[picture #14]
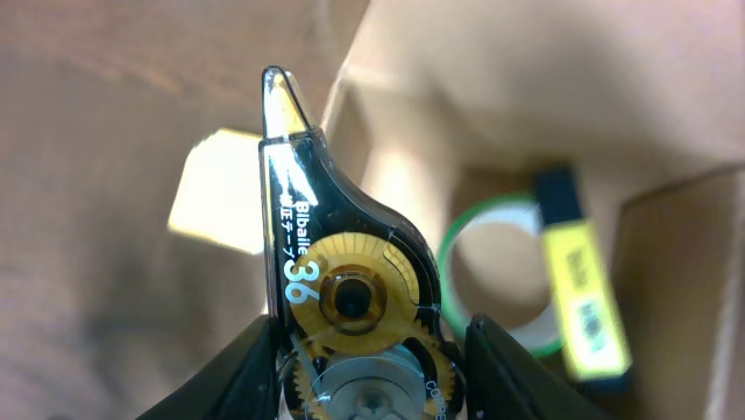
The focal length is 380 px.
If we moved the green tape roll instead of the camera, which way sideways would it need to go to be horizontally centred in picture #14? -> left
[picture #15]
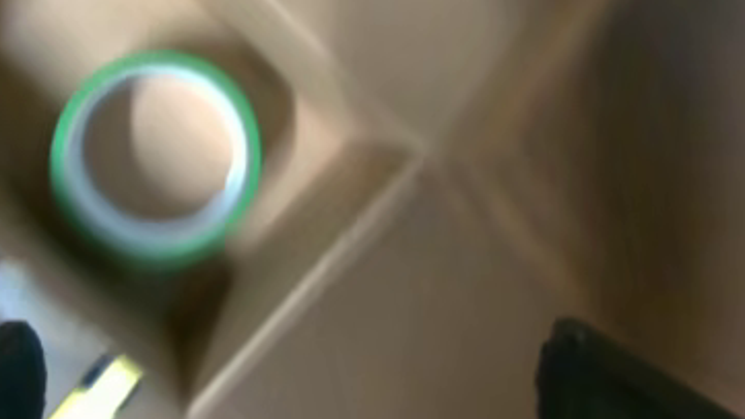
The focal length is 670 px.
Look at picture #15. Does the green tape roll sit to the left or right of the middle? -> left
